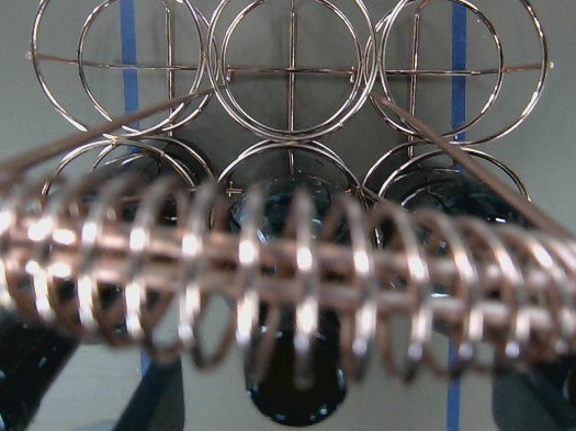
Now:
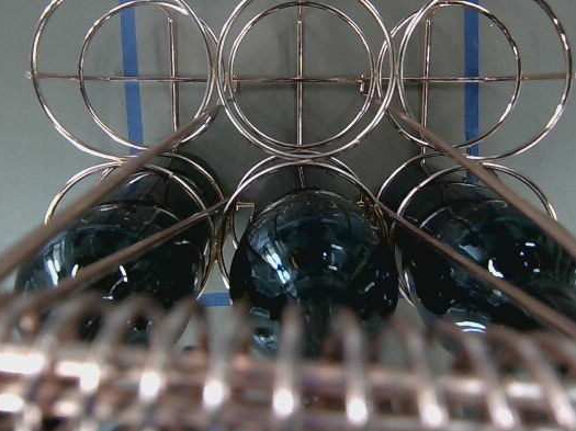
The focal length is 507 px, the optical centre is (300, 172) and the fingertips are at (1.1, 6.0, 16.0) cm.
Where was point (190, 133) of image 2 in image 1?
[183, 116]
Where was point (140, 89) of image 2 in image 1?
[138, 77]
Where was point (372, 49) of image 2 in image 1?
[358, 38]
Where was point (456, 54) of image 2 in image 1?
[445, 49]
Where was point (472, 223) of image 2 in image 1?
[446, 198]
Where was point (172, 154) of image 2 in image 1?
[167, 137]
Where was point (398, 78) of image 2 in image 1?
[380, 64]
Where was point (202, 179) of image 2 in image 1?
[195, 163]
